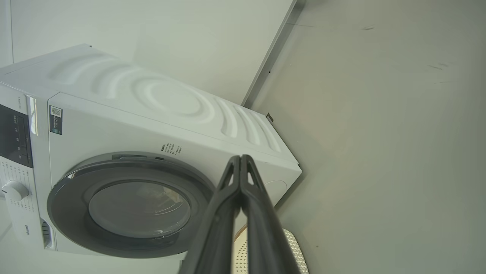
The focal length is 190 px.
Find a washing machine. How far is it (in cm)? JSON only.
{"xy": [122, 140], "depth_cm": 42.4}
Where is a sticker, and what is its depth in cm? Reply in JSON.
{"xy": [54, 110], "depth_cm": 36.3}
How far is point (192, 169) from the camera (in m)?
0.488
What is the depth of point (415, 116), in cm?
40.4
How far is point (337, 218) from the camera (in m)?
0.497
